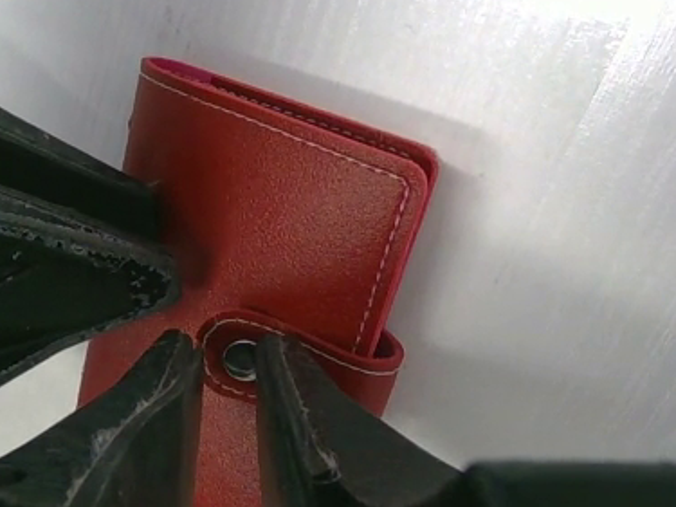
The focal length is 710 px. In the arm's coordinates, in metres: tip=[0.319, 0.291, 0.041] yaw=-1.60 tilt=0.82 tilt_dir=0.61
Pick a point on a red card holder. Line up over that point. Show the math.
Red card holder: at (292, 202)
Going straight down, the gripper lands at: (244, 340)
Error right in the image ≈ 0.010 m
Error up in the image ≈ 0.031 m
Image right, in the arm's axes = (cos(yaw), sin(yaw)) = (cos(-1.60), sin(-1.60)) = (-0.029, -1.000)
Image up, in the arm's axes = (-sin(yaw), cos(yaw)) = (1.000, -0.029)
Move = error right × image right + error up × image up = 0.010 × (-0.029, -1.000) + 0.031 × (1.000, -0.029) = (0.031, -0.011) m
Target = tip + move = (0.319, 0.291) + (0.031, -0.011) = (0.350, 0.280) m
Distance to move = √(0.031² + (-0.011)²) = 0.033 m
Already lined up (within 0.02 m)? 0.033 ≥ 0.02, so no
